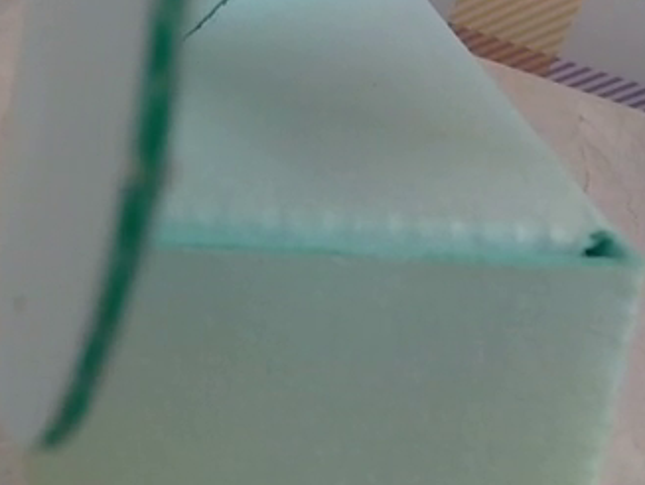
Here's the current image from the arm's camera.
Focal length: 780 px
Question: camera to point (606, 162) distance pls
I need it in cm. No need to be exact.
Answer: around 48 centimetres

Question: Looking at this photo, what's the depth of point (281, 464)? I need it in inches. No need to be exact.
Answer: around 2 inches

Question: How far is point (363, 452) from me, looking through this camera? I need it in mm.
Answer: around 50 millimetres

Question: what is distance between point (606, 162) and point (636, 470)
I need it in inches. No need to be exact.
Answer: around 9 inches

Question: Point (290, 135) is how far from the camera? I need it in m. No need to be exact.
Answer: around 0.06 metres

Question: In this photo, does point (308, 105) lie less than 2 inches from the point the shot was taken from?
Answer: no

